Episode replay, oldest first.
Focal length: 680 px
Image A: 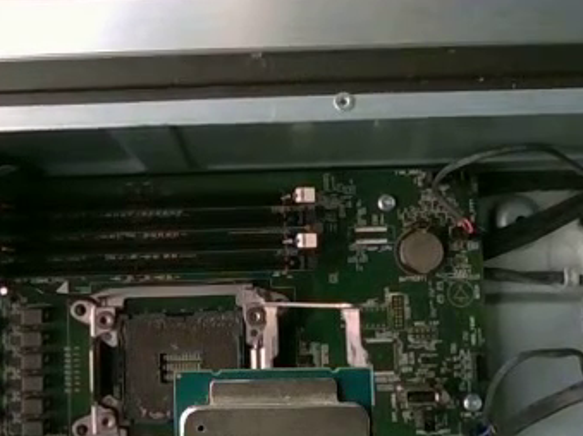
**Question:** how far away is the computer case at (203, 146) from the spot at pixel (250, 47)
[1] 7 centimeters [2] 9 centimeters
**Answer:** 2

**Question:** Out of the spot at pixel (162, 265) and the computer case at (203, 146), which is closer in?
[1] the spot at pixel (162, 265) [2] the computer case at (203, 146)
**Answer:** 2

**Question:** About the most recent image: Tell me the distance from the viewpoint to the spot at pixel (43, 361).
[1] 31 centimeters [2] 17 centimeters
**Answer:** 1

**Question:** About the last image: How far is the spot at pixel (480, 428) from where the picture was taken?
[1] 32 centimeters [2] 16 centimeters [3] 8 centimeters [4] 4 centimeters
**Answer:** 1

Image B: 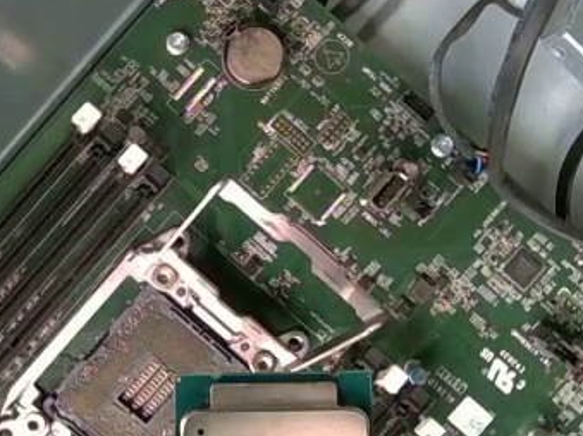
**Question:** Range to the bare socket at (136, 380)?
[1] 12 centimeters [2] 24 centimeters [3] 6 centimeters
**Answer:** 2

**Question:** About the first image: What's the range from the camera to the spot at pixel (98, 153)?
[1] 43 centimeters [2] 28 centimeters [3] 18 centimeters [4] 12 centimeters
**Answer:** 2

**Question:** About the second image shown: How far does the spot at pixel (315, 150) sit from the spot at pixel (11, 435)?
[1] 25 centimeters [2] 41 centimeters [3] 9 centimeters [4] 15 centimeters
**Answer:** 4

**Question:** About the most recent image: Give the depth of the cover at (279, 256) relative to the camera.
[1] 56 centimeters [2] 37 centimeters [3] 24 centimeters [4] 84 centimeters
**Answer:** 3

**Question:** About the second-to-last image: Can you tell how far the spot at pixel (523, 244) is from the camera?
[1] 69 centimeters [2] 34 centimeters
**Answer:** 2

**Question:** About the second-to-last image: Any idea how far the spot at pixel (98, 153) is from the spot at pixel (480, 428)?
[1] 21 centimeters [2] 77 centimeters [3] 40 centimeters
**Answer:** 1

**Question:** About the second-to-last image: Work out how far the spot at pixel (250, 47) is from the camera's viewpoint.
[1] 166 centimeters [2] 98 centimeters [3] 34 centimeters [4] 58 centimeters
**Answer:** 3

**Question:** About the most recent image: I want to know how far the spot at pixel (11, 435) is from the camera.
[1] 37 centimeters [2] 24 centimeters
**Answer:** 2

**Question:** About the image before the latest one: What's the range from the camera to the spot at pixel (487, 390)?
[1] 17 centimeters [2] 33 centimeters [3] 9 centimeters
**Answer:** 2

